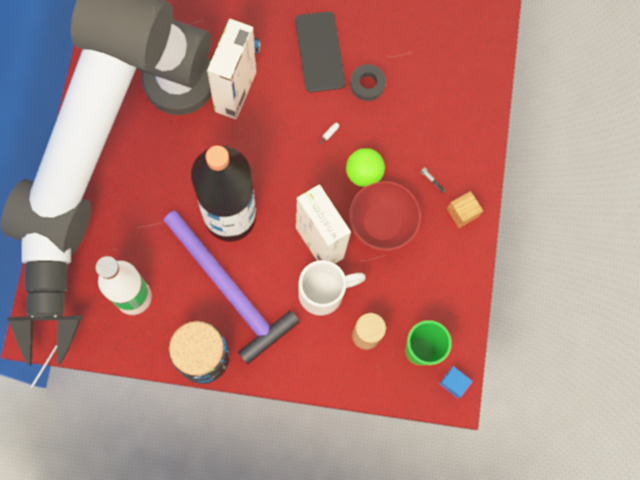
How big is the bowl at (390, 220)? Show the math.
Actual size: about 12.0 cm
Endpoints: (360, 190), (410, 240)
Apparent size = sqrt((410 - 360)^2 + (240 - 190)^2) = 71 px
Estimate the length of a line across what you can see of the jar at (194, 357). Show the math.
Actual size: about 8.3 cm
Endpoints: (180, 372), (220, 332)
Apparent size = sqrt((220 - 180)^2 + (372 - 332)^2) = 57 px
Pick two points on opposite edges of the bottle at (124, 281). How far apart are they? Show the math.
Actual size: about 5.7 cm
Endpoints: (108, 298), (135, 271)
Apparent size = sqrt((135 - 108)^2 + (298 - 271)^2) = 38 px
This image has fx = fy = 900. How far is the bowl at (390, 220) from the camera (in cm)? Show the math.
Depth = focal length * actual size / apparent size = 900 * 12.0 / 71 = 152.1 cm
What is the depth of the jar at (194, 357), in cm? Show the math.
Depth = focal length * actual size / apparent size = 900 * 8.3 / 57 = 131.1 cm
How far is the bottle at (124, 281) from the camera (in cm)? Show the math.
Depth = focal length * actual size / apparent size = 900 * 5.7 / 38 = 135.0 cm
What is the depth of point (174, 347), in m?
1.355
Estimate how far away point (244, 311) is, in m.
1.478
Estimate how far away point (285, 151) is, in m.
1.574
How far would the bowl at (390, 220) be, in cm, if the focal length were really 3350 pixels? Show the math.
Depth = focal length * actual size / apparent size = 3350 * 12.0 / 71 = 566.2 cm
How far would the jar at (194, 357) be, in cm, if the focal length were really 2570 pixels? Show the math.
Depth = focal length * actual size / apparent size = 2570 * 8.3 / 57 = 374.2 cm
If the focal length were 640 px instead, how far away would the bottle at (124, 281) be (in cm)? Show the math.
Depth = focal length * actual size / apparent size = 640 * 5.7 / 38 = 96.0 cm
